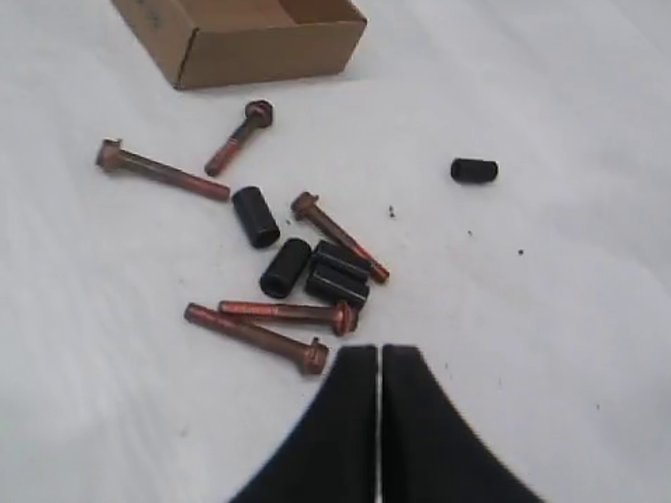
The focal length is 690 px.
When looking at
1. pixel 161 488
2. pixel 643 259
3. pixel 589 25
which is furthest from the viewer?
pixel 589 25

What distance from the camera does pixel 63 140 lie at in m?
0.385

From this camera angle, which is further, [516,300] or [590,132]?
[590,132]

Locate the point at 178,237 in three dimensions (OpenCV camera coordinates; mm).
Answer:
(-83, -8, 374)

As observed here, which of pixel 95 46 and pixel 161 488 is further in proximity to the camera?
pixel 95 46

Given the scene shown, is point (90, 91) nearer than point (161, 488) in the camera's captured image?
No

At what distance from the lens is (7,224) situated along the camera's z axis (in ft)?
1.113

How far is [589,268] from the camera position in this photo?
0.501 meters

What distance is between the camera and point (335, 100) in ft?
1.681

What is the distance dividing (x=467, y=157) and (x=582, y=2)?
0.473 m

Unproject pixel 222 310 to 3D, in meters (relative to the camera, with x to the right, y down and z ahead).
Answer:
(-0.056, 0.029, 0.348)

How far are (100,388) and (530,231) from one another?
1.046 ft

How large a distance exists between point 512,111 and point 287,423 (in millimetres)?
392

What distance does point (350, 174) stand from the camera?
463 mm

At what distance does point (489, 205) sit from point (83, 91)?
0.928 ft

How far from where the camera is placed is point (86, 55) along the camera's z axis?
434mm

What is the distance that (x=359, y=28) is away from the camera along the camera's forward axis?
507mm

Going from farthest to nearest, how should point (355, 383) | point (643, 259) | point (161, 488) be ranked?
point (643, 259)
point (161, 488)
point (355, 383)

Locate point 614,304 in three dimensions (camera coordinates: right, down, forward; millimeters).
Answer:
(197, 38, 484)

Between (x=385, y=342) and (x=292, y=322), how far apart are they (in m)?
0.055

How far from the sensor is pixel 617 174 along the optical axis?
610 millimetres

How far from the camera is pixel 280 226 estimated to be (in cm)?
40.8

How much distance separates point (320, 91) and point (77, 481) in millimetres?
322
